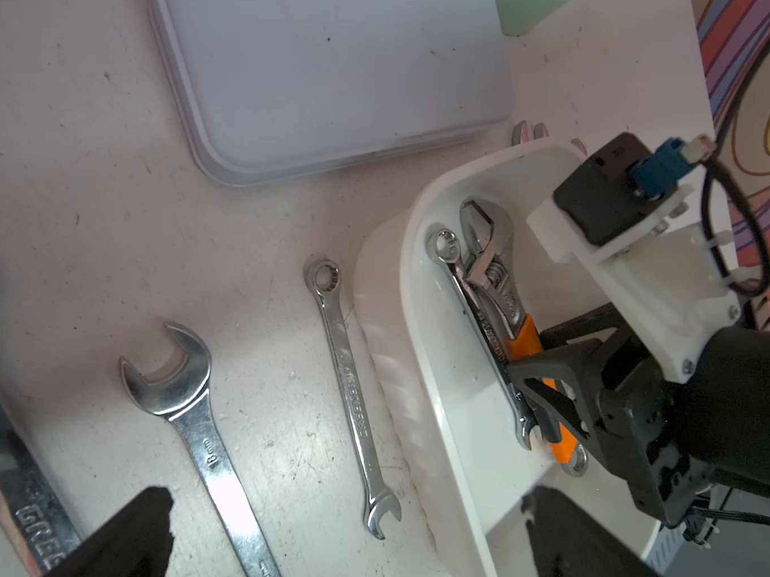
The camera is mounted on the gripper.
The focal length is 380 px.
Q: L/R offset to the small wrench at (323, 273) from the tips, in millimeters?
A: 13 millimeters left.
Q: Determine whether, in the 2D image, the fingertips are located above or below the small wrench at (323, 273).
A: Below.
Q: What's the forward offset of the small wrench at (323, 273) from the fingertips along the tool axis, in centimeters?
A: Roughly 12.5 centimeters.
